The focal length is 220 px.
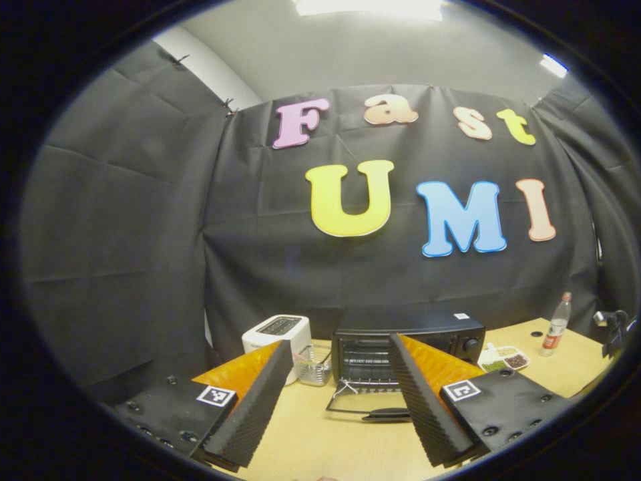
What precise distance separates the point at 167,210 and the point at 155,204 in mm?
62

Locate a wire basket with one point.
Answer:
[314,366]

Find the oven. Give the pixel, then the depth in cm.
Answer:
(412, 322), 44.2 cm

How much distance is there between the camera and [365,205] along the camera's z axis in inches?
31.17

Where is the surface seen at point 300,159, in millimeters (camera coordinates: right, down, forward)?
(-93, -414, 896)

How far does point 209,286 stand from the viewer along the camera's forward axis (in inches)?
34.06

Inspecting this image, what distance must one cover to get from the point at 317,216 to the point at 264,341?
54.2 centimetres

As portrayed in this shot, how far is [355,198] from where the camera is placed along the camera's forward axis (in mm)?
807

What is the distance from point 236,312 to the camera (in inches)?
33.75

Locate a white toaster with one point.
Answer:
[276, 334]

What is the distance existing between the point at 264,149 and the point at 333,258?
70.9 centimetres

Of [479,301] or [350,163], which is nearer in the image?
[479,301]

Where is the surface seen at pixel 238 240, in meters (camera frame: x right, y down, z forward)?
(-0.354, -0.003, 0.876)

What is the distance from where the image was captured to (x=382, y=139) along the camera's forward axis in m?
0.815

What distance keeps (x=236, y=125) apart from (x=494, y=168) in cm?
140.5

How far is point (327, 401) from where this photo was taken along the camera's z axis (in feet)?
1.233

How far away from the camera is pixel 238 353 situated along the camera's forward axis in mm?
848

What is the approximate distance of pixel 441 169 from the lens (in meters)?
0.719

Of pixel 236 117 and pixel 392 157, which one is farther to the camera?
pixel 236 117

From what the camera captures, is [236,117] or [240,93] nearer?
[236,117]
